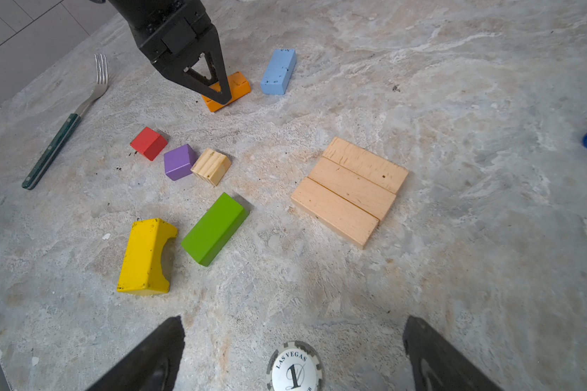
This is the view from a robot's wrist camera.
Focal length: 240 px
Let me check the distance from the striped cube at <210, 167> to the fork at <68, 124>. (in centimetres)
approx. 26.6 centimetres

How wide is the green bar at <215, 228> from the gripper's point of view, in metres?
approx. 0.033 metres

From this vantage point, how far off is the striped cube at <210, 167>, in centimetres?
approx. 24.9 centimetres

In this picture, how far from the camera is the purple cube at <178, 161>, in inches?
approx. 10.3 inches

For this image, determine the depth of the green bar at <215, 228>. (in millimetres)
approx. 217 millimetres

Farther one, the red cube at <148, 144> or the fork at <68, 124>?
the fork

